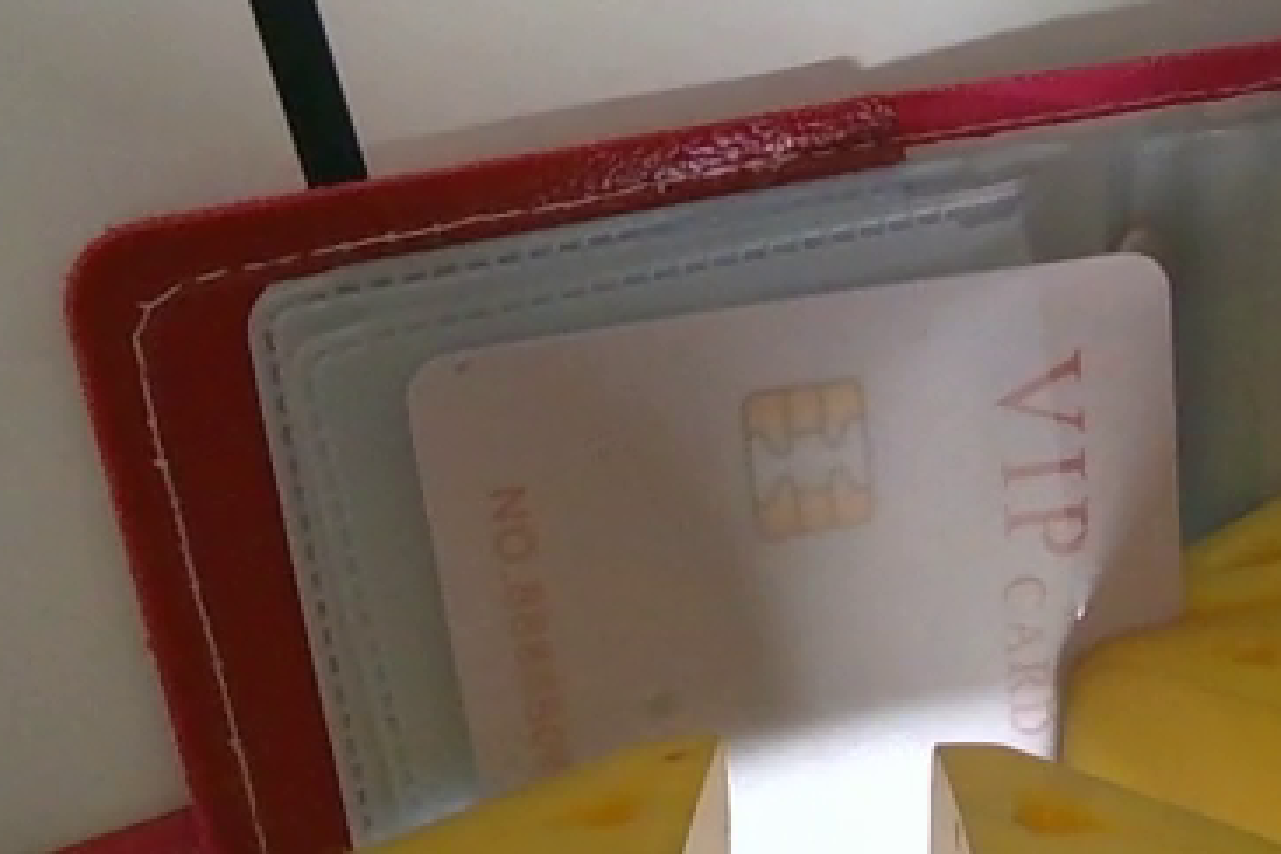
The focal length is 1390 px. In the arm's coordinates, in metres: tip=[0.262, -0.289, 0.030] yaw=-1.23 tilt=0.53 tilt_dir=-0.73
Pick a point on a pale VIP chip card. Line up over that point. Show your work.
Pale VIP chip card: pixel (743, 579)
Where the gripper would land: (756, 727)
Error right in the image ≈ 0.000 m
Error up in the image ≈ 0.012 m
Image right, in the arm's axes = (cos(yaw), sin(yaw)) = (cos(-1.23), sin(-1.23)) = (0.334, -0.942)
Image up, in the arm's axes = (-sin(yaw), cos(yaw)) = (0.942, 0.334)
Move = error right · image right + error up · image up = 0.000 · (0.334, -0.942) + 0.012 · (0.942, 0.334) = (0.011, 0.004) m
Goal = tip + move = (0.262, -0.289) + (0.011, 0.004) = (0.273, -0.285) m
Distance to move = √(0.011² + 0.004²) = 0.012 m
Lined up before moving (within 0.02 m)? 0.012 < 0.02, so yes
